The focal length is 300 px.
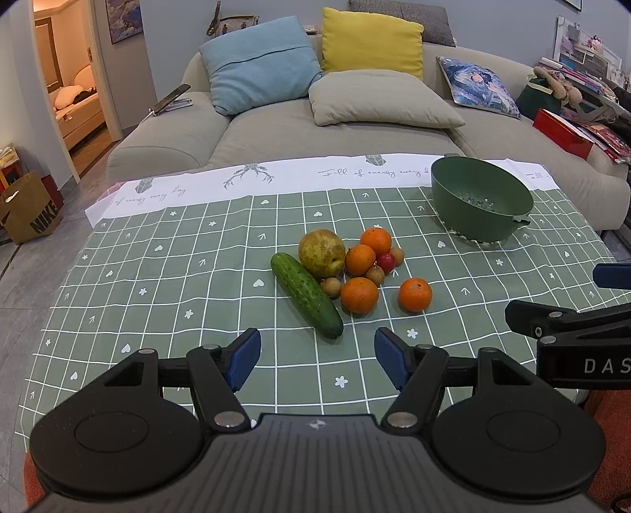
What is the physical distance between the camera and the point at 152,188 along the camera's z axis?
61.4cm

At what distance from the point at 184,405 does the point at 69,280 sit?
0.380 metres

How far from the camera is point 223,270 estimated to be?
0.418 metres

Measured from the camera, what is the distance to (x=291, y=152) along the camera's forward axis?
2.261 ft

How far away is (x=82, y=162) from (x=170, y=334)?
2810mm

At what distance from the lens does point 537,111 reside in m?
0.920

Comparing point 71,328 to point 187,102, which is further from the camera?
point 187,102

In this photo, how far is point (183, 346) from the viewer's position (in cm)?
33.2

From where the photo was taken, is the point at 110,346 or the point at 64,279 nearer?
the point at 110,346

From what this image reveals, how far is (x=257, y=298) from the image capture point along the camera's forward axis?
1.264ft

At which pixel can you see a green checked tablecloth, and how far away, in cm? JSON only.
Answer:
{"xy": [157, 276], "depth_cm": 41.6}

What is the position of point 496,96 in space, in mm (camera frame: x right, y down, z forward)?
(742, -688, 901)

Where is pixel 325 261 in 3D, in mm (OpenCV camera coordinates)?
(11, -2, 365)

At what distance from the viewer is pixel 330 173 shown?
0.606 meters

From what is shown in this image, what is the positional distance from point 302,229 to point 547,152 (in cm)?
93.0

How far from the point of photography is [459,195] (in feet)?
1.745

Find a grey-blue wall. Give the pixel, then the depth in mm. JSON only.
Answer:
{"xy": [173, 35], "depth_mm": 995}

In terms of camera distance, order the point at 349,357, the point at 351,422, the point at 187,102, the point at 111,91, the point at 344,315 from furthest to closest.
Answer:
the point at 111,91, the point at 187,102, the point at 344,315, the point at 349,357, the point at 351,422

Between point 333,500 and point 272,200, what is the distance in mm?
535
